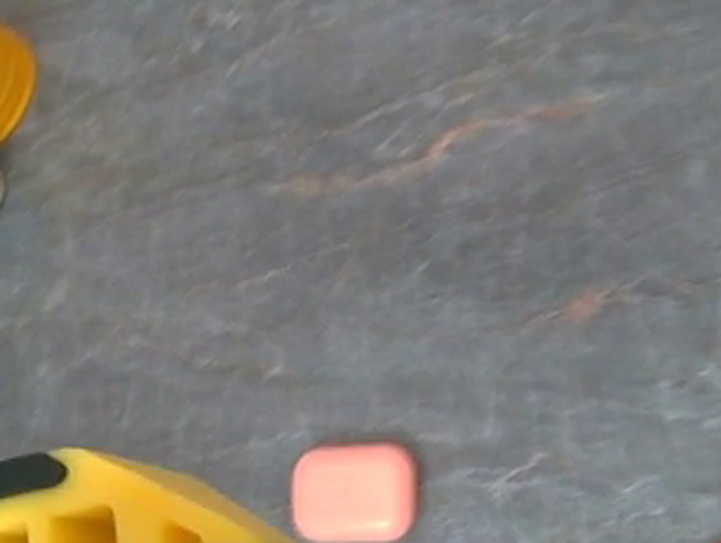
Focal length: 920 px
Query: Which one's nearer, the spot at pixel (492, 454) or the spot at pixel (217, 109)? Format: JSON
Result: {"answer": "spot at pixel (492, 454)"}
Query: Which one's nearer, the spot at pixel (555, 64) or the spot at pixel (710, 297)? Format: JSON
Result: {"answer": "spot at pixel (710, 297)"}
Query: i need the depth for the spot at pixel (616, 149)
(in cm) Format: JSON
Result: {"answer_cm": 44.2}
